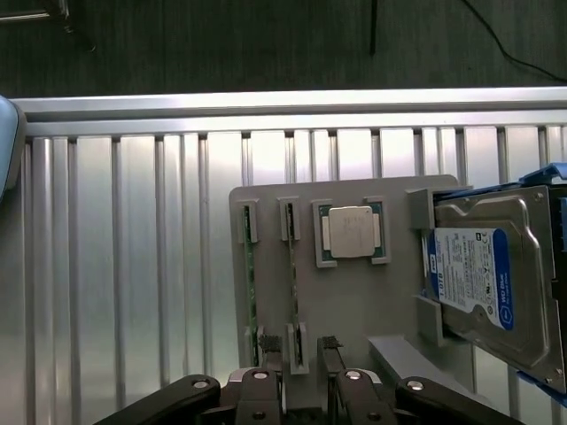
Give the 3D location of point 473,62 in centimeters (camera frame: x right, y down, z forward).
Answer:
(67.3, -54.5, 121.8)

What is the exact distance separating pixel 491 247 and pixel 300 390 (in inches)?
7.78

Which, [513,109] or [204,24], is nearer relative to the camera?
[513,109]

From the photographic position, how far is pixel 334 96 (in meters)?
0.324

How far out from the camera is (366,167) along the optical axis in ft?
1.052

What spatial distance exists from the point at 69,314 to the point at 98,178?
12.6 cm

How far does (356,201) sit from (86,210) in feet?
0.802

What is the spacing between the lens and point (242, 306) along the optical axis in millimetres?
309

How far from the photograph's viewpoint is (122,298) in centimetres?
31.3

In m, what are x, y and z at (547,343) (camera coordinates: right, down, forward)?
(0.131, 0.063, 0.171)

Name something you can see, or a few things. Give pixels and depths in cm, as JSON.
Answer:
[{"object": "grey holder", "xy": [354, 305], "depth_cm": 30.9}, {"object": "hard drive", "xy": [484, 274], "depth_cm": 21.8}, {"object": "square silver processor", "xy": [351, 233], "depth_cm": 29.7}]

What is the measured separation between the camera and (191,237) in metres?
0.317

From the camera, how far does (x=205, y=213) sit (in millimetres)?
319

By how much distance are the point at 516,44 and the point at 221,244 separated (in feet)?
4.682

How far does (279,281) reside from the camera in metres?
0.308

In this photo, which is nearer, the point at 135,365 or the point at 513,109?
the point at 135,365

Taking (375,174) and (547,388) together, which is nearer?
(547,388)

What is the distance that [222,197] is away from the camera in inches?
12.46
